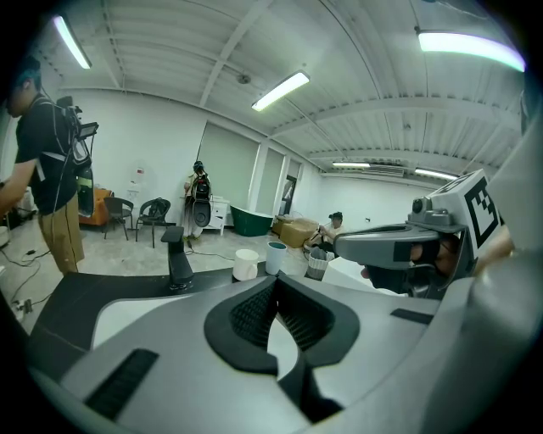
dist the point at (x=255, y=203) to the faucet at (x=177, y=259): 3.46 meters
can see the cups: Yes
